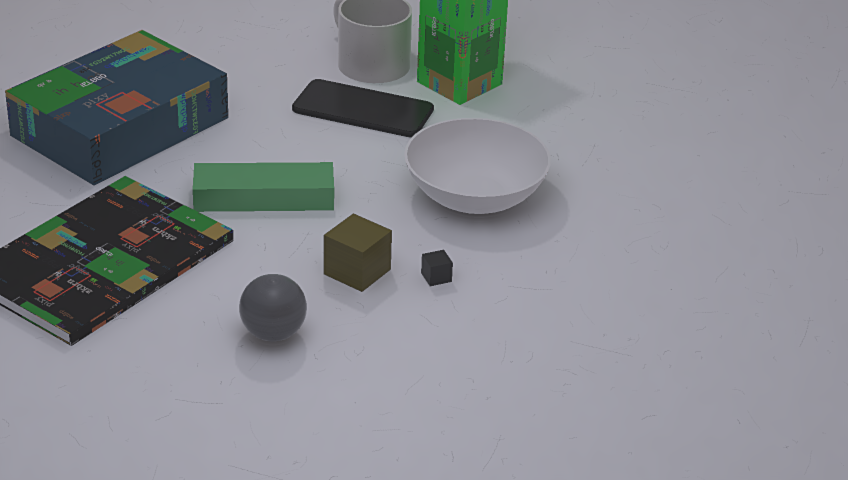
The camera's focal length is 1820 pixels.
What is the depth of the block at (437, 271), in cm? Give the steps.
Physical size ≈ 3.4 cm
Edge pixels: (437, 251), (437, 284)
Apparent size = 284 - 251 = 33 px
Depth = focal length * physical size / apparent size = 1820 * 3.4 / 33 = 187.5 cm
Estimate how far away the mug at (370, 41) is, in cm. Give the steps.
Physical size ≈ 8.8 cm
Edge pixels: (338, 41), (410, 41)
Apparent size = 410 - 338 = 72 px
Depth = focal length * physical size / apparent size = 1820 * 8.8 / 72 = 222.4 cm
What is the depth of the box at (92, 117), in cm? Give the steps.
Physical size ≈ 22.8 cm
Edge pixels: (29, 146), (211, 65)
Apparent size = sqrt((211 - 29)^2 + (146 - 65)^2) = 199 px
Depth = focal length * physical size / apparent size = 1820 * 22.8 / 199 = 208.5 cm
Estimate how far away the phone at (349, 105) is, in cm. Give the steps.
Physical size ≈ 15.8 cm
Edge pixels: (300, 95), (426, 121)
Apparent size = sqrt((426 - 300)^2 + (121 - 95)^2) = 129 px
Depth = focal length * physical size / apparent size = 1820 * 15.8 / 129 = 222.9 cm
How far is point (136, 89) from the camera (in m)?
2.07
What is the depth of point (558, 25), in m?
2.36
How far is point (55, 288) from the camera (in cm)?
183.2
